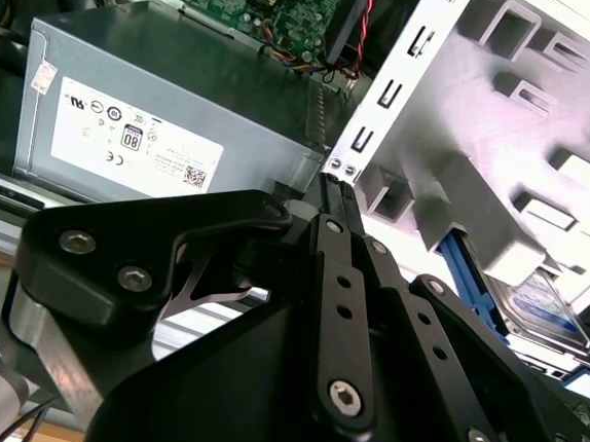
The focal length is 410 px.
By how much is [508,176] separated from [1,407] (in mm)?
502

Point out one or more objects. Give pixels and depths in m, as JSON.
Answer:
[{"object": "disk", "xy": [549, 307], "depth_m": 0.307}]

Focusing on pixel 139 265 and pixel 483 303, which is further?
pixel 483 303

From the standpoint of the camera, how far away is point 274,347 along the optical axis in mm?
77

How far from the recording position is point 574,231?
0.372 metres

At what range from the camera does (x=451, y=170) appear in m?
0.349

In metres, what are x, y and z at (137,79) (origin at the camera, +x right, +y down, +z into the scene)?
(-0.070, -0.063, 0.181)

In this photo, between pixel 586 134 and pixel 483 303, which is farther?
pixel 586 134

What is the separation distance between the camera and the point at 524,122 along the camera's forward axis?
1.096 ft

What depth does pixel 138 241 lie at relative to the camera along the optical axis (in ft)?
0.271

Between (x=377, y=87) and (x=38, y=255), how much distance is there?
0.443 feet

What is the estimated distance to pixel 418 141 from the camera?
348 millimetres

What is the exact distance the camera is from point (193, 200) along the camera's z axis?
103 millimetres

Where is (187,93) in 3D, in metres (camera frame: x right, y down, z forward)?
(-0.048, -0.058, 0.184)

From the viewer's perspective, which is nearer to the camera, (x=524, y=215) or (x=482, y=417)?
(x=482, y=417)

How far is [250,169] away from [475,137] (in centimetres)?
23.0

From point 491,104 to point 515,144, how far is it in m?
0.044

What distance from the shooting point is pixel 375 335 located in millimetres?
95
